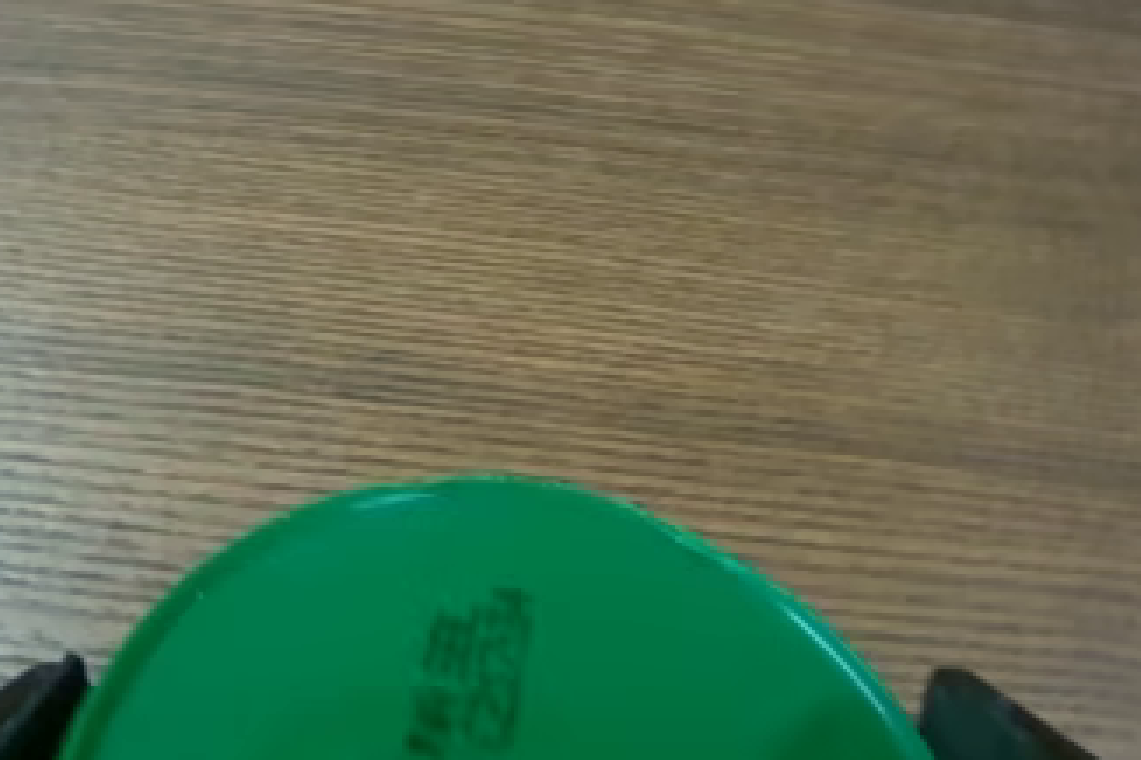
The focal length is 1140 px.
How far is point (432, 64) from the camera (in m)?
0.223
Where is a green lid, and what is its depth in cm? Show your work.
Pixel: (470, 723)
Edges: (85, 709), (897, 709)
Size in pixels = 897 − 85 = 812 px
Real size ≈ 5.9 cm
Distance from the camera = focal length × real size ÷ size in pixels = 1140 × 5.9 ÷ 812 = 8.3 cm
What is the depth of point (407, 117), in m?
0.216
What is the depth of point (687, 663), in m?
0.087
